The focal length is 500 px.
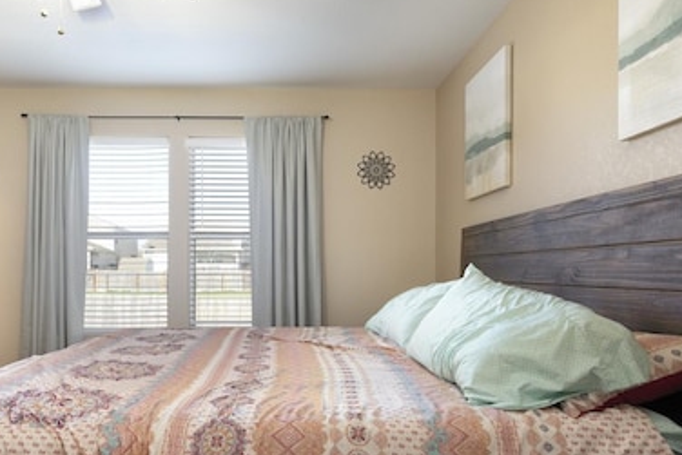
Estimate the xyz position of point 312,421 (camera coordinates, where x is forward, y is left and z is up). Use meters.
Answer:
(1.17, 0.07, -0.47)

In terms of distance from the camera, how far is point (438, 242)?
3919mm

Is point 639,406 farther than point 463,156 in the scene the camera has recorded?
No

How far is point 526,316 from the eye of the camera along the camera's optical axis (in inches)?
58.8

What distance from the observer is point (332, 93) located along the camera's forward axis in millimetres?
3957

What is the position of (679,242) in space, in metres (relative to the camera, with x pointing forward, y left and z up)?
(1.47, -0.91, -0.05)

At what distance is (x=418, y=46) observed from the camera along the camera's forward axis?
10.7ft

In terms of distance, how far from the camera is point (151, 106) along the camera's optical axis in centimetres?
379

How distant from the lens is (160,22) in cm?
280

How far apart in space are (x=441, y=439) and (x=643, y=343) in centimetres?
63

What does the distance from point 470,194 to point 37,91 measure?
10.7 ft

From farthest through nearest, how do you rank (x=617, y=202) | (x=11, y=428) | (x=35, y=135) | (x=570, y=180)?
(x=35, y=135) → (x=570, y=180) → (x=617, y=202) → (x=11, y=428)

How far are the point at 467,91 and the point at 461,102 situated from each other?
0.59 ft

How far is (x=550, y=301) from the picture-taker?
61.3 inches

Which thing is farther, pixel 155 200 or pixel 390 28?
pixel 155 200

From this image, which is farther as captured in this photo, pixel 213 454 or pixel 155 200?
pixel 155 200

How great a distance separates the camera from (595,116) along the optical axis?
2028mm

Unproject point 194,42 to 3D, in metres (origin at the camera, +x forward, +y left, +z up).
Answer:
(3.06, 0.90, 1.11)

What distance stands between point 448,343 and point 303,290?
2.21 m

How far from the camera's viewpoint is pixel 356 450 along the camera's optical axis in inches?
44.6

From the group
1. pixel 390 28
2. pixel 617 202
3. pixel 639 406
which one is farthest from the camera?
pixel 390 28

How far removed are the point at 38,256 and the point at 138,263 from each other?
2.34 feet

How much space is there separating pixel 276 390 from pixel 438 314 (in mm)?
737
